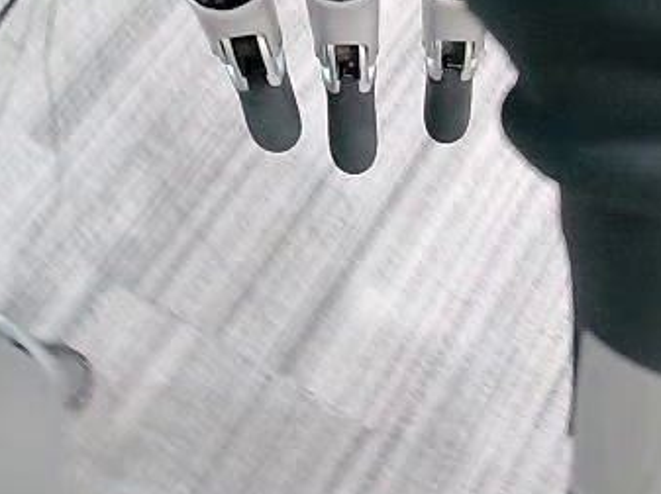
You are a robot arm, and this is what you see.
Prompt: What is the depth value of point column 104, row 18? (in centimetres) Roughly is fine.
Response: 54 cm

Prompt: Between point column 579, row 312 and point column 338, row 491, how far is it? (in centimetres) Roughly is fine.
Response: 50 cm

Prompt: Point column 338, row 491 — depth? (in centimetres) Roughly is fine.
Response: 51 cm

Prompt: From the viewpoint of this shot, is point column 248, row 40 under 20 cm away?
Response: Yes

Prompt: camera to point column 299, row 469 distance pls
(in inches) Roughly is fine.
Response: 20 in

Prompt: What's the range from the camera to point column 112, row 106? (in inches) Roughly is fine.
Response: 21 in

